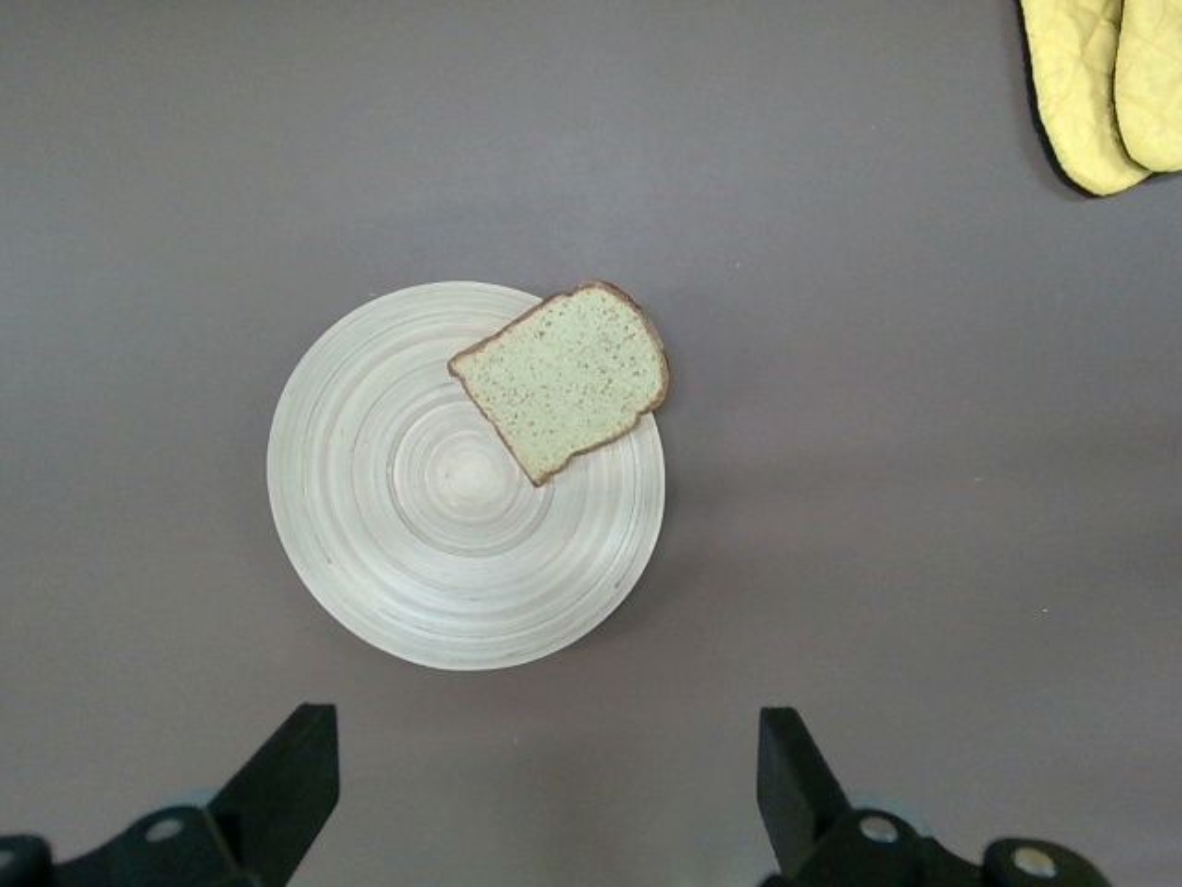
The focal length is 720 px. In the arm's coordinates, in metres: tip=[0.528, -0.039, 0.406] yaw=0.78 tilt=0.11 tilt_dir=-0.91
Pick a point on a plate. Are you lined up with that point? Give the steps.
Plate: at (416, 531)
Where the gripper would land: (589, 439)
Offset right in the picture ≈ -0.141 m
Offset up in the picture ≈ -0.079 m
Picture right, in the arm's axes = (cos(yaw), sin(yaw)) = (cos(0.78), sin(0.78)) = (0.711, 0.703)
Picture up, in the arm's axes = (-sin(yaw), cos(yaw)) = (-0.703, 0.711)
Move = offset right · picture right + offset up · picture up = -0.141 · (0.711, 0.703) + (-0.079) · (-0.703, 0.711) = (-0.045, -0.155) m
Target = tip + move = (0.528, -0.039) + (-0.045, -0.155) = (0.483, -0.194) m
Distance to move = √((-0.045)² + (-0.155)²) = 0.161 m
Lined up (within 0.02 m)? 0.161 ≥ 0.02, so no
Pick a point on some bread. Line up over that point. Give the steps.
Bread: at (573, 374)
Where the gripper would land: (589, 439)
Offset right in the picture ≈ -0.010 m
Offset up in the picture ≈ 0.048 m
Picture right, in the arm's axes = (cos(yaw), sin(yaw)) = (cos(0.78), sin(0.78)) = (0.711, 0.703)
Picture up, in the arm's axes = (-sin(yaw), cos(yaw)) = (-0.703, 0.711)
Move = offset right · picture right + offset up · picture up = -0.010 · (0.711, 0.703) + 0.048 · (-0.703, 0.711) = (-0.041, 0.027) m
Target = tip + move = (0.528, -0.039) + (-0.041, 0.027) = (0.487, -0.012) m
Distance to move = √((-0.041)² + 0.027²) = 0.049 m
Already lined up (within 0.02 m)? 0.049 ≥ 0.02, so no
